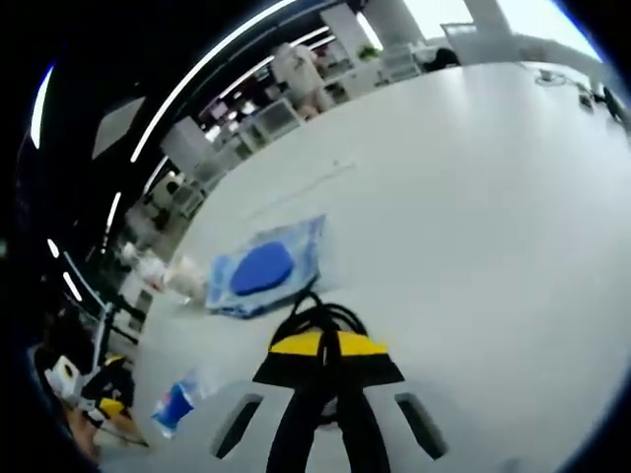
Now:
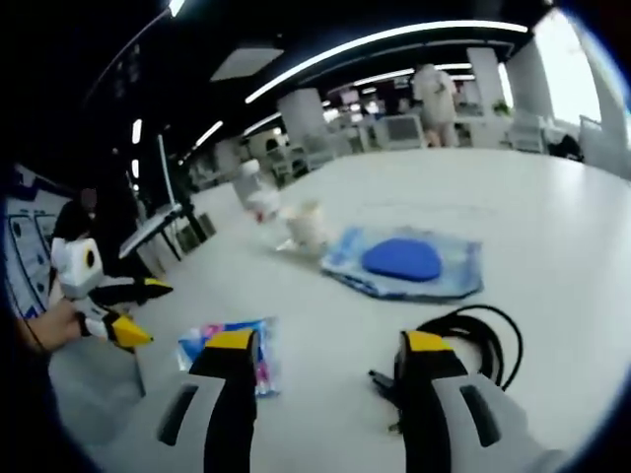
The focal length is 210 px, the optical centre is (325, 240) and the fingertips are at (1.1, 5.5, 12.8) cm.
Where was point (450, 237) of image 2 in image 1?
[298, 224]
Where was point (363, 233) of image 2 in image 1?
[230, 257]
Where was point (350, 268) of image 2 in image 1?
[224, 299]
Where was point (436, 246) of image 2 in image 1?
[285, 240]
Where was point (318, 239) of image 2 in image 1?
[199, 284]
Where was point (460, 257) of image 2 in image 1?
[305, 242]
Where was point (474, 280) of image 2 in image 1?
[313, 265]
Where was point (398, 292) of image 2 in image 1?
[259, 306]
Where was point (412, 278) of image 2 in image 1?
[270, 285]
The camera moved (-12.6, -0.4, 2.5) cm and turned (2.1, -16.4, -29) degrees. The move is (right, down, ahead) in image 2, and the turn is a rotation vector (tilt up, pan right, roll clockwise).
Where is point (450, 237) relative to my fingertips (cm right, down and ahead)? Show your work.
In image 1: (298, 224)
Lens distortion: too large to triangulate
Depth by eye: about 26.6 cm
Right of the camera: about 18.1 cm
Down from the camera: about -0.3 cm
Offset = (right, down, depth) - fingertips = (18.1, -0.3, 26.6) - (1.1, 5.5, 12.8) = (17.0, -5.8, 13.8) cm
Would closing now pinch that exact spot? no
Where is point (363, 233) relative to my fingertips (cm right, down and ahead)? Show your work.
In image 1: (230, 257)
Lens distortion: too large to triangulate
Depth by eye: about 33.6 cm
Right of the camera = (x - centre x) * depth / focal length = (363 - 325) * 33.6 / 210 = 6.1 cm
Down from the camera = (y - centre y) * depth / focal length = (233 - 240) * 33.6 / 210 = -1.1 cm
Offset = (right, down, depth) - fingertips = (6.1, -1.1, 33.6) - (1.1, 5.5, 12.8) = (5.0, -6.6, 20.8) cm
Would closing now pinch that exact spot? no
